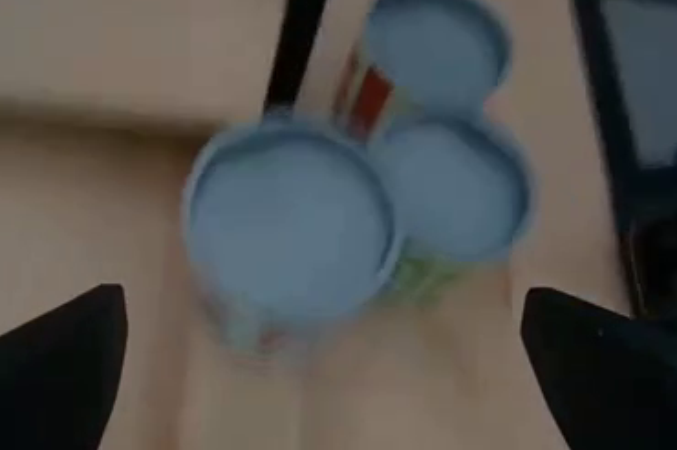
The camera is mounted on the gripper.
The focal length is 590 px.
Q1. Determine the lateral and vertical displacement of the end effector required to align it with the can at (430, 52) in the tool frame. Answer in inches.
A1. Move 2.0 inches right and 1.4 inches up.

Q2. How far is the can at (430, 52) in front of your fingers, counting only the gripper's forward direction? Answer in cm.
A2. 16.3 centimeters ahead.

